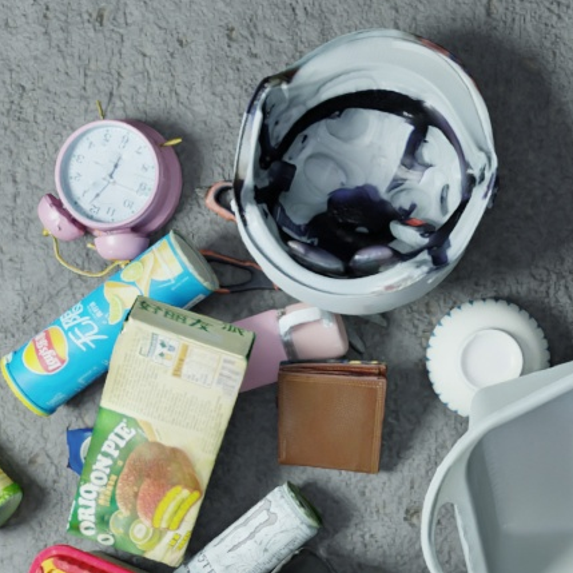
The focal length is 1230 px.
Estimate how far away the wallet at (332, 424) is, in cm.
114.3
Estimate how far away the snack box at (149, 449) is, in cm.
111.7
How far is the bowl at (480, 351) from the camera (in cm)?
113.3
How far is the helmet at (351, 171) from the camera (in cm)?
109.5
